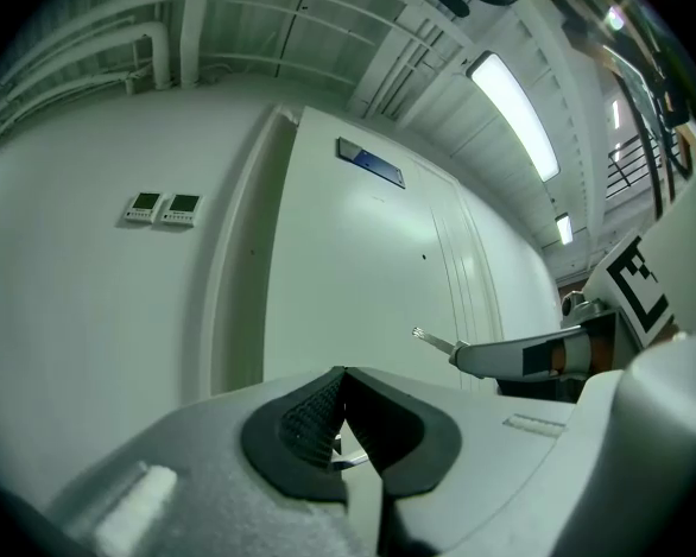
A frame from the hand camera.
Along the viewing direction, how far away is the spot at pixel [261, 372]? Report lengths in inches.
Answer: 9
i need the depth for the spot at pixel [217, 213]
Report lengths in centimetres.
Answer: 33
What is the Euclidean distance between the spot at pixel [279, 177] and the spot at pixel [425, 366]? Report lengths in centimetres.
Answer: 60
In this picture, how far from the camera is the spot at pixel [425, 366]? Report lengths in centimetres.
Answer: 38
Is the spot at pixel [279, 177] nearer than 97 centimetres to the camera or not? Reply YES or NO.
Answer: YES
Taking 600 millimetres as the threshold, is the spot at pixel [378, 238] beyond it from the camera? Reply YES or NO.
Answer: NO
